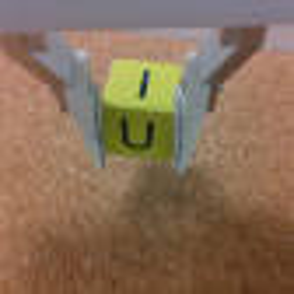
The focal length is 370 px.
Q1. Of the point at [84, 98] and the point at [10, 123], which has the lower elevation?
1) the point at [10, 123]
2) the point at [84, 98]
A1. 1) the point at [10, 123]

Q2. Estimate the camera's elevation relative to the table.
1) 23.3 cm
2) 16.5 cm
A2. 2) 16.5 cm

